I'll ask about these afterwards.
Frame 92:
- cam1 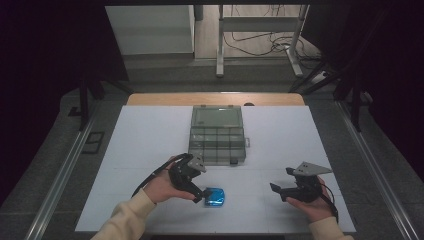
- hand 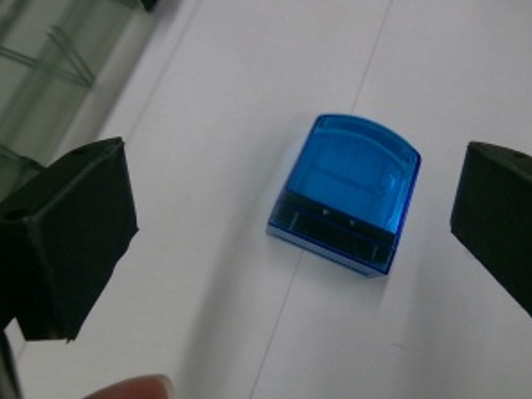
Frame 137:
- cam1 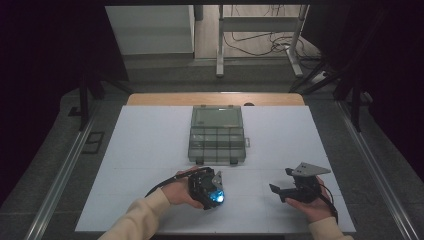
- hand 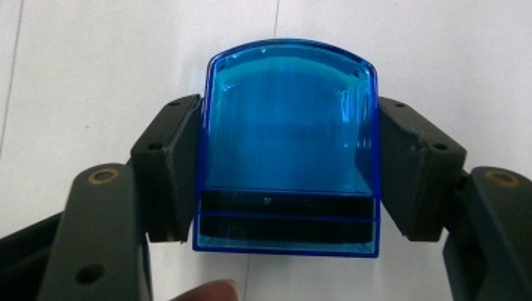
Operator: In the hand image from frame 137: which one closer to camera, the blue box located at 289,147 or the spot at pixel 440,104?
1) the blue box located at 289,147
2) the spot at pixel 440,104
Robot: 1)
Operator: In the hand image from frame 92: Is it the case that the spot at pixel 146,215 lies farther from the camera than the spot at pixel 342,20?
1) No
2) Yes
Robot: 1)
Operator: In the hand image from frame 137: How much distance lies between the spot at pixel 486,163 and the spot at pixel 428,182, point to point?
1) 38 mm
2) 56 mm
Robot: 2)
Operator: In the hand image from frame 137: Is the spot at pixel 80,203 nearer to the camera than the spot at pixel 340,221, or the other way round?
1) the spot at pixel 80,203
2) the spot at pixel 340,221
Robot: 1)
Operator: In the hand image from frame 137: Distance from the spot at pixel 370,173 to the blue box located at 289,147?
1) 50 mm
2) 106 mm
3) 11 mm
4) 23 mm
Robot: 4)
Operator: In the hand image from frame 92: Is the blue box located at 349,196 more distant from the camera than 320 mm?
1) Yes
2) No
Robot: 2)
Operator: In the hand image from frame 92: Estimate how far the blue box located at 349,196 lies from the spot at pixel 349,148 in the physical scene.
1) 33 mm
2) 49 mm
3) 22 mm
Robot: 3)
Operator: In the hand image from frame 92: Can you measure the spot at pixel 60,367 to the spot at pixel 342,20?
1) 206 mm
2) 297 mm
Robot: 1)
